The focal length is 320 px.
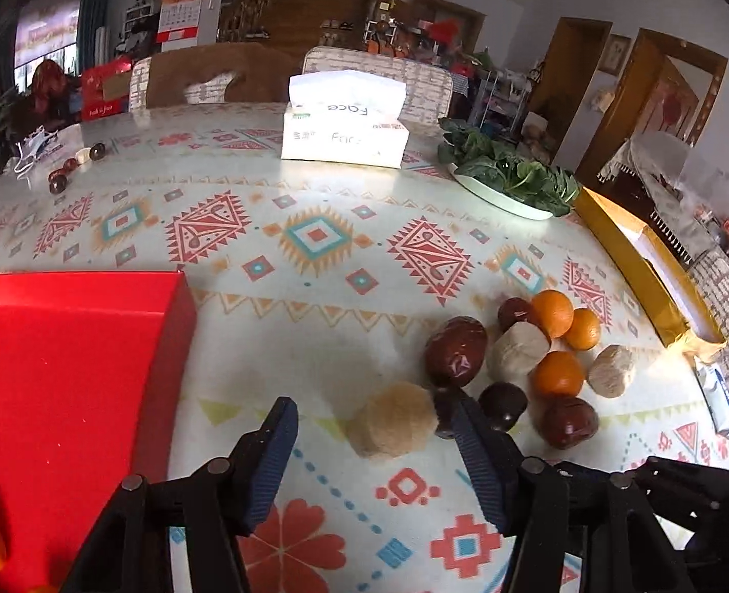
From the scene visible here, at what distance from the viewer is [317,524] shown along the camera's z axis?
10.9 cm

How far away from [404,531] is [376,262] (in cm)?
17.7

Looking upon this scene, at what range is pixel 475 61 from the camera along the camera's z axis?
2079mm

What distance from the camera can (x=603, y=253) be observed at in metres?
0.361

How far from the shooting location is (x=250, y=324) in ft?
0.575

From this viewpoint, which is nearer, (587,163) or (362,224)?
(362,224)

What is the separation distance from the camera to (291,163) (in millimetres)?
327

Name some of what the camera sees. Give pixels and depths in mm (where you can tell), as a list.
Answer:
- red tray (70, 365)
- gold box (644, 267): 291 mm
- beige chunk (395, 420): 126 mm
- face mask (34, 147)
- tissue box (347, 134): 314 mm

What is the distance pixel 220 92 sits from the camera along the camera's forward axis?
638 millimetres

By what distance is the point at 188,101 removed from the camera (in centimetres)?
62.9

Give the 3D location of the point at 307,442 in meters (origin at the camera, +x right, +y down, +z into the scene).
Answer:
(-0.027, 0.068, 0.135)

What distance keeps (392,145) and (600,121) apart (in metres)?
2.869

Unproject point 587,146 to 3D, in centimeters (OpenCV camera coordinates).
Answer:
(195.8, -138.9, 205.8)

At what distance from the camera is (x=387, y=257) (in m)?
0.239

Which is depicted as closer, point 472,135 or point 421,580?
point 421,580

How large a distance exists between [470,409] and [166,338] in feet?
0.439

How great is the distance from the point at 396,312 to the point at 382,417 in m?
0.087

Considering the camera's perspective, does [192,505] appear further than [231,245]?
No
